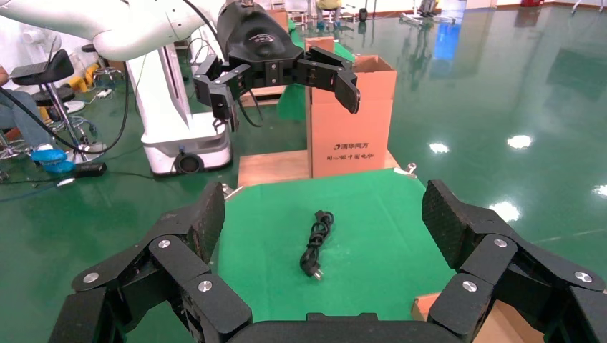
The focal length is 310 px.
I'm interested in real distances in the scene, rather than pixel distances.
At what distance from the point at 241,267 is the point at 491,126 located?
2.673 m

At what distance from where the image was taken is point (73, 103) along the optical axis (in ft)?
12.251

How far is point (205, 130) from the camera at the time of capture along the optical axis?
88.14 inches

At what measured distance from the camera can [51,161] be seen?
90.96 inches

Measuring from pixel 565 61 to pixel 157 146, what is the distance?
496.5 cm

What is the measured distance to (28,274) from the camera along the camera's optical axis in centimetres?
167.0

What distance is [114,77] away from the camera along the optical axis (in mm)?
4598

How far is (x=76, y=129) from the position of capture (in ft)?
9.533

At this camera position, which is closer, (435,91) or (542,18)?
(435,91)

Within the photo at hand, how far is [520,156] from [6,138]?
14.413 feet

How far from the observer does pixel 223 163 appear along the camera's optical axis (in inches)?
93.34

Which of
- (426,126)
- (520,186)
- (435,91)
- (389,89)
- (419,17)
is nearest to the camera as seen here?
(389,89)

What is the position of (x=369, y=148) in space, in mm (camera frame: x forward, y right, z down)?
(1656, 340, -138)

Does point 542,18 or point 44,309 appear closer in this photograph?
point 44,309

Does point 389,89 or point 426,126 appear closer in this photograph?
point 389,89

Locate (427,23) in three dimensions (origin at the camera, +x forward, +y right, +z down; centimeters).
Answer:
(594.3, 234.2, -291.5)

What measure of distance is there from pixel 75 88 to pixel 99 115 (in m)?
1.086

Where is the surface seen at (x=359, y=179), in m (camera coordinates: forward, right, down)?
(0.981, 0.170, 0.013)

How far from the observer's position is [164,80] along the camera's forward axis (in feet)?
6.582

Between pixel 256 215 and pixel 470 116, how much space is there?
2.625 metres

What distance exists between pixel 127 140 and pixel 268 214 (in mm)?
2573

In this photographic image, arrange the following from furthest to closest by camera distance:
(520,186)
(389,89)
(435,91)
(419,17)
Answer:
(419,17)
(435,91)
(520,186)
(389,89)

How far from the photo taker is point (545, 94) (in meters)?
3.157
